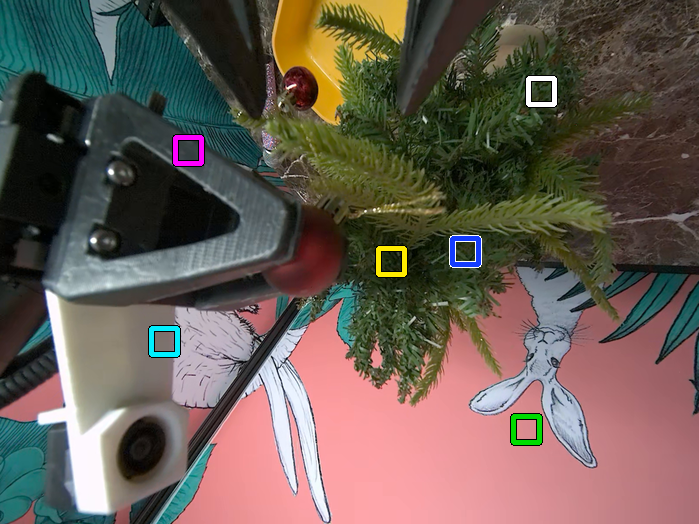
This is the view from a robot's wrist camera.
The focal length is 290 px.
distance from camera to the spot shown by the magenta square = 8.4 centimetres
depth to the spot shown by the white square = 16.4 centimetres
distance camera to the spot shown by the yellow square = 20.6 centimetres
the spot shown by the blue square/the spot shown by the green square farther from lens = The spot shown by the green square
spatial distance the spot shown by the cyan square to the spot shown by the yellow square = 14.2 centimetres
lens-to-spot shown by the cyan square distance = 13.1 centimetres
